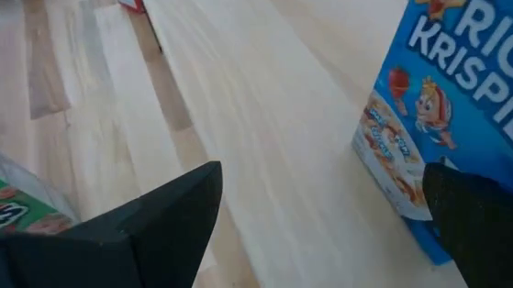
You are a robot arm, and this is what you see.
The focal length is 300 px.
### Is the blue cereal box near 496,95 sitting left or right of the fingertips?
right

